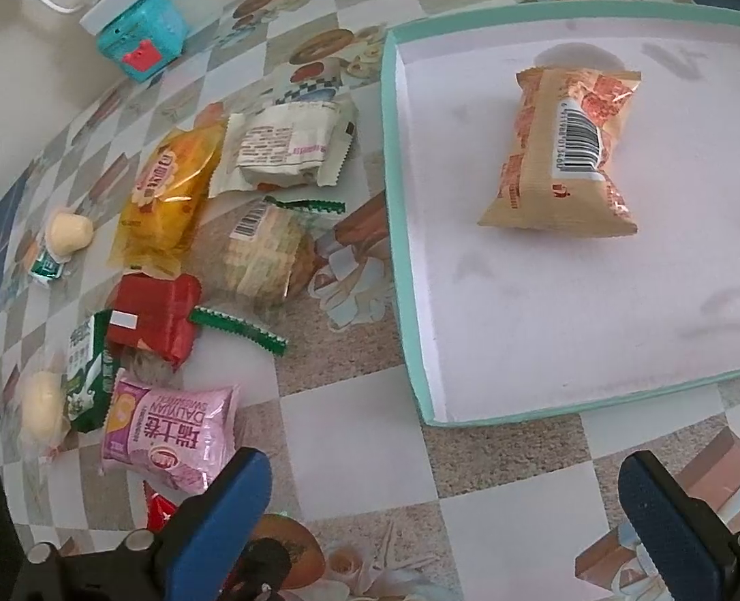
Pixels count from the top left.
The z-distance from the camera to the surface at (452, 593) is 14 cm.
Looking through the camera, the surface at (255, 185) is about 23 cm away.
Looking through the camera, the surface at (570, 118) is about 15 cm away.
